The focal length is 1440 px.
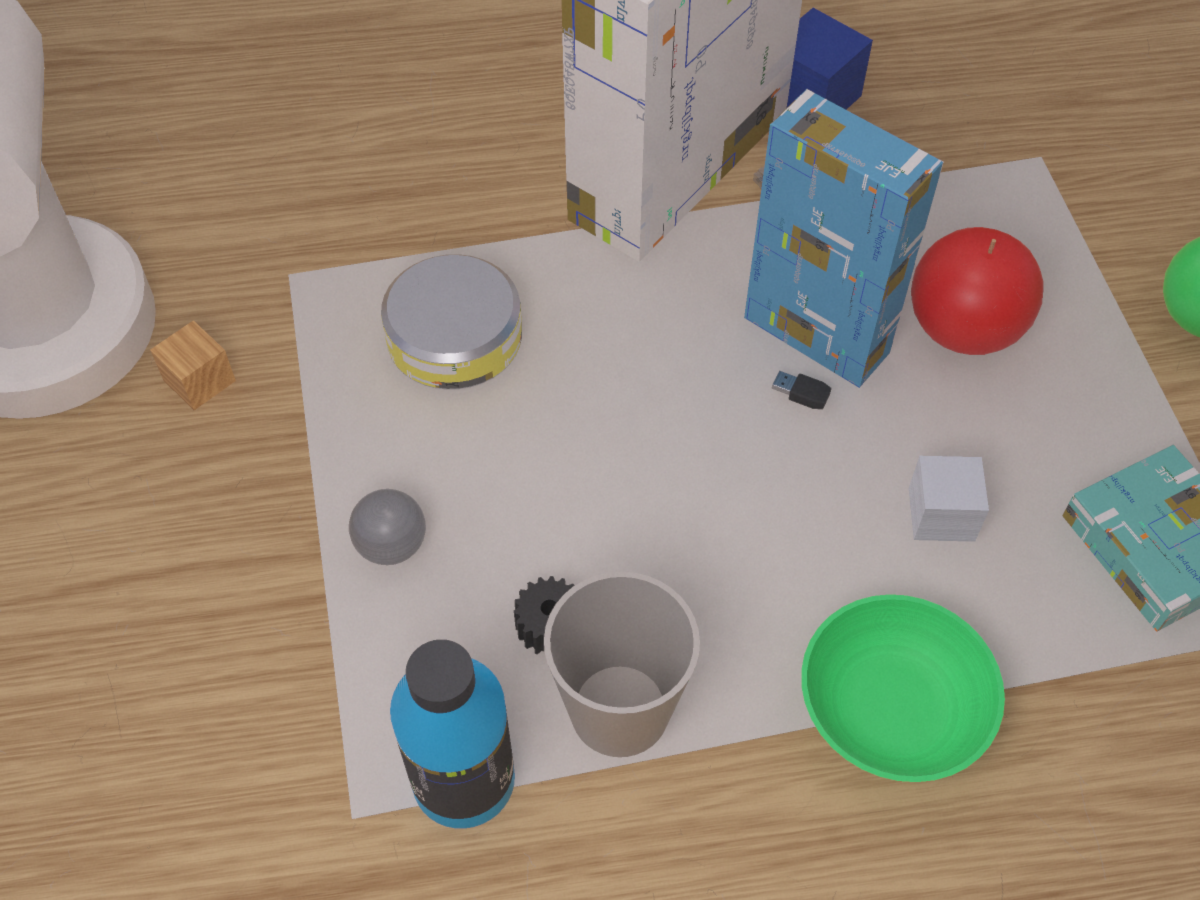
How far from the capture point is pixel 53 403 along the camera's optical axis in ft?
2.828

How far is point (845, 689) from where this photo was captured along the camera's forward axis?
77.2 centimetres

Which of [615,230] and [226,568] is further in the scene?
[615,230]

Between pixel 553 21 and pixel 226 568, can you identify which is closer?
pixel 226 568

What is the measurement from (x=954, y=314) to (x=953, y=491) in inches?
4.52

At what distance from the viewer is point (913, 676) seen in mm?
776

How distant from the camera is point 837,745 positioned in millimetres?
727

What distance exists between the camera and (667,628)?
0.732 metres

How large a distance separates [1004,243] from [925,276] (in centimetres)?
4.9

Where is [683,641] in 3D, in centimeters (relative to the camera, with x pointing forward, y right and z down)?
(71.8, 4.2, 9.5)

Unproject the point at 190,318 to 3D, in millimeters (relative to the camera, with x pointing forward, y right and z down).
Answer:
(915, -260, -84)

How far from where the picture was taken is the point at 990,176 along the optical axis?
0.982 meters

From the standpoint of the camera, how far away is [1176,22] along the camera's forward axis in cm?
106.7

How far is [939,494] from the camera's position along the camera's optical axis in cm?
80.2

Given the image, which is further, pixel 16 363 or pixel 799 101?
pixel 16 363

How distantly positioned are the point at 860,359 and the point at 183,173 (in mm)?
476

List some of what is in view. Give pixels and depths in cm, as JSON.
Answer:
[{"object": "ball", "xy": [387, 527], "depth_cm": 78.5}, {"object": "bottle", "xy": [453, 735], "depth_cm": 64.9}]

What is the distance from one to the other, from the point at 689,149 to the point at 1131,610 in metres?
0.383
